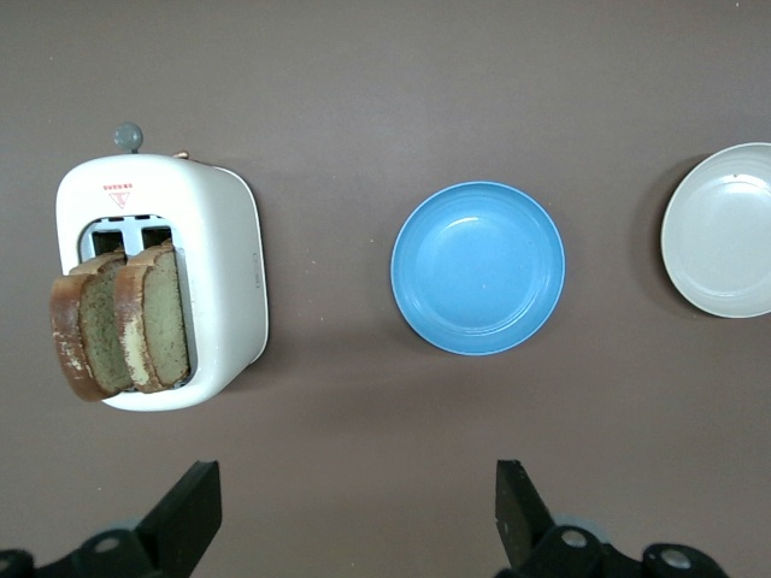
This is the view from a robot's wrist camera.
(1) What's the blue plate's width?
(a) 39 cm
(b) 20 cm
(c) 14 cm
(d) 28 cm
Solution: (b)
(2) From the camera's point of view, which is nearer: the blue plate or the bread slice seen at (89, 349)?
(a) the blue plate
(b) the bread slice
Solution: (b)
